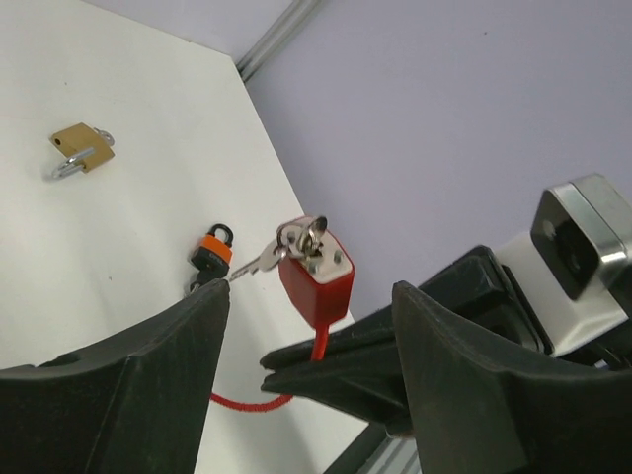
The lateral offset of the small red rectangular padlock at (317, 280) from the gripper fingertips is 4 millimeters to the right.
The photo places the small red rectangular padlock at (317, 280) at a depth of 143 millimeters.
